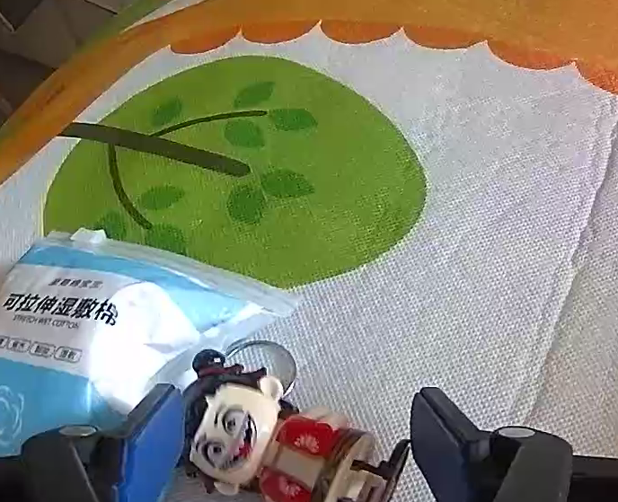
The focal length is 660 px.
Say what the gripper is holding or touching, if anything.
The gripper doesn't appear to be holding anything; its jaws are open.
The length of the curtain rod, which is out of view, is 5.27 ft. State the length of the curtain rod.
The curtain rod is 5.27 ft long.
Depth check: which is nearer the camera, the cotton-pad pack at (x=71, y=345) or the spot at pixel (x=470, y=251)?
the cotton-pad pack at (x=71, y=345)
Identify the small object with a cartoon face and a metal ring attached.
It is a cartoon figure keychain.
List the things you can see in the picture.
Cotton pack, figure keychain, patterned cloth, gripper jaws
